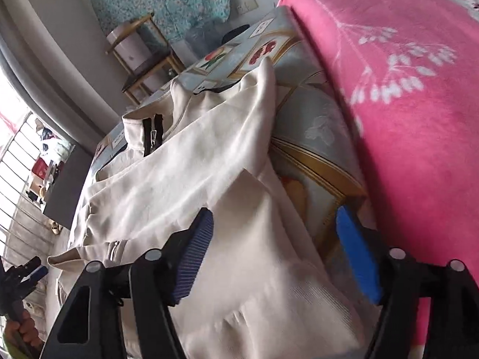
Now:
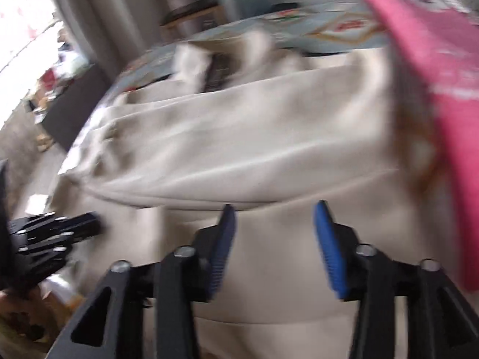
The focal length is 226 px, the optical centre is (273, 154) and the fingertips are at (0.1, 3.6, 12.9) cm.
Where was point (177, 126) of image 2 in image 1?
[131, 192]
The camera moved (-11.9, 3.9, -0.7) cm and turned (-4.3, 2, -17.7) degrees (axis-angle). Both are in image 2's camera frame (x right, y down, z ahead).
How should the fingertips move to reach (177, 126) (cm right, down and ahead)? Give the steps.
Same point in image 1: (131, 192)
Lens distortion: too large to triangulate
Depth by eye ≈ 27.1 cm
Right of the camera ≈ -12.4 cm
Down from the camera ≈ -3.6 cm
Offset = (right, down, depth) − fingertips = (-12.4, -3.6, 27.1) − (0.1, 3.6, 12.9) = (-12.5, -7.2, 14.2) cm
Between the fingers? no
